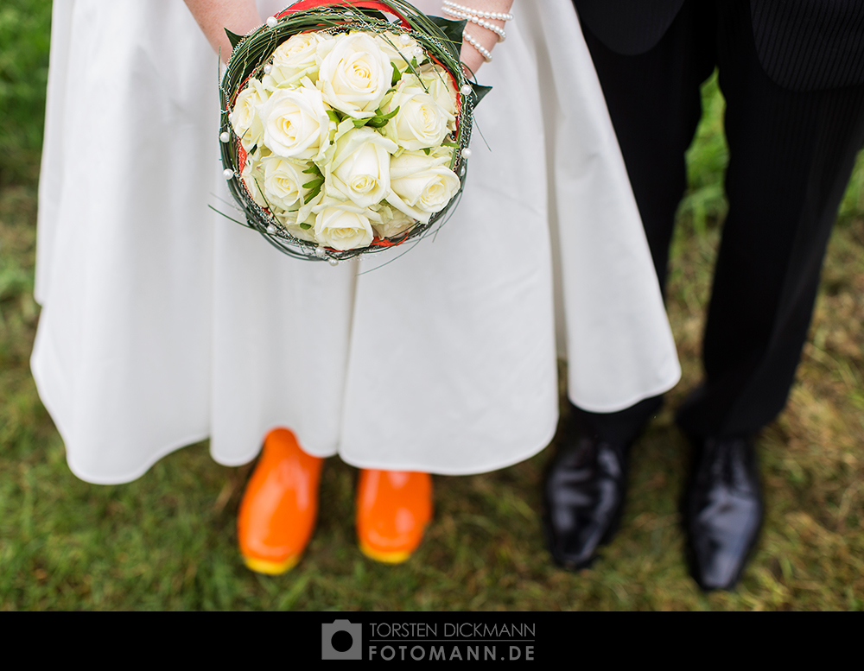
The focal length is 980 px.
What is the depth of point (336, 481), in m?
1.297
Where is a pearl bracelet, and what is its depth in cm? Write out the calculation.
Location: (478, 22)
Opposite edges: (444, 7), (506, 35)
Apparent span = √((506 − 444)² + (35 − 7)²) = 68 px
Physical span ≈ 5.8 cm
Depth = focal length × physical span / apparent span = 980 × 5.8 / 68 = 83.6 cm
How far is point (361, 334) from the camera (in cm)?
97.5
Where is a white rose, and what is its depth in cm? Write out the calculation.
Location: (355, 75)
Opposite edges: (353, 117), (357, 33)
Apparent span = √((357 − 353)² + (117 − 33)²) = 84 px
Physical span ≈ 6.2 cm
Depth = focal length × physical span / apparent span = 980 × 6.2 / 84 = 72.3 cm
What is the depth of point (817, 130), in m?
0.931
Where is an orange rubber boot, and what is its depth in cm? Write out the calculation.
Location: (278, 506)
Opposite edges: (266, 572), (292, 433)
Apparent span = √((292 − 266)² + (572 − 433)²) = 141 px
Physical span ≈ 17.4 cm
Depth = focal length × physical span / apparent span = 980 × 17.4 / 141 = 120.9 cm
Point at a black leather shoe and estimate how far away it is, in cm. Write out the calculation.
Location: (721, 510)
Opposite edges: (716, 588), (730, 438)
Apparent span = √((730 − 716)² + (588 − 438)²) = 151 px
Physical span ≈ 18.8 cm
Depth = focal length × physical span / apparent span = 980 × 18.8 / 151 = 122.0 cm
